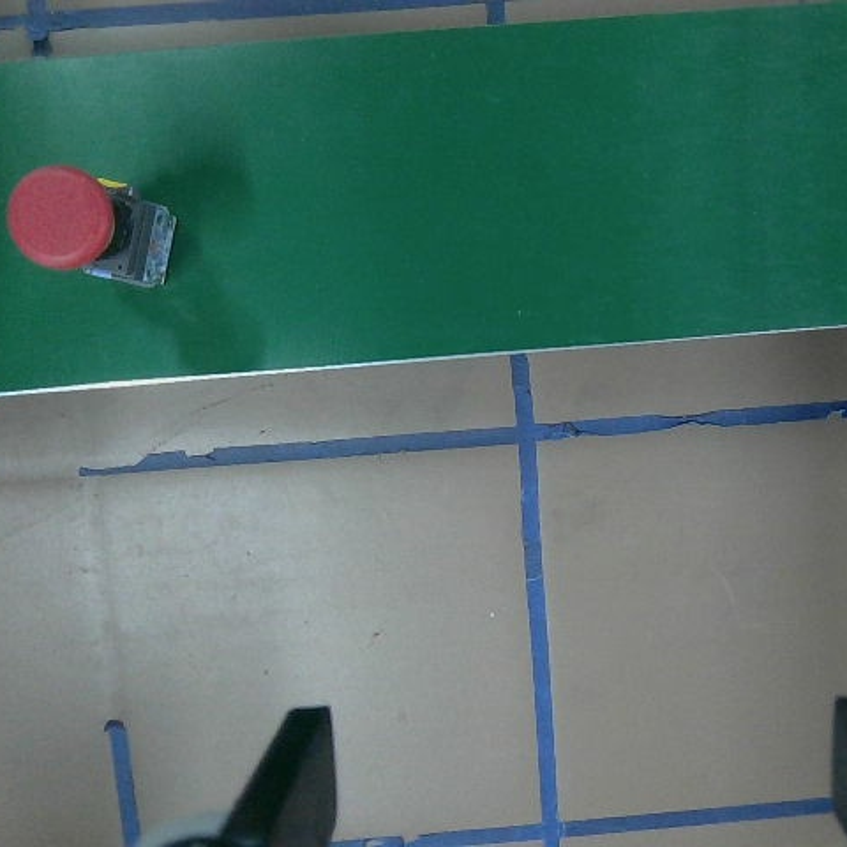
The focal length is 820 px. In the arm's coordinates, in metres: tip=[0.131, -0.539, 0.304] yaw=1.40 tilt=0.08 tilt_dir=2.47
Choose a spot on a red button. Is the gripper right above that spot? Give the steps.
Red button: pixel (60, 210)
Spot straight below the gripper: (520, 503)
Error right in the picture ~ -0.181 m
Error up in the picture ~ 0.139 m
Picture right, in the arm's axes = (cos(yaw), sin(yaw)) = (cos(1.40), sin(1.40)) = (0.170, 0.985)
Picture up, in the arm's axes = (-sin(yaw), cos(yaw)) = (-0.985, 0.170)
Move = error right * picture right + error up * picture up = -0.181 * (0.170, 0.985) + 0.139 * (-0.985, 0.170) = (-0.168, -0.155) m
Target = tip + move = (0.131, -0.539) + (-0.168, -0.155) = (-0.037, -0.694) m
Distance to move = sqrt((-0.168)**2 + (-0.155)**2) = 0.229 m
Lined up (within 0.02 m)? 0.229 >= 0.02, so no
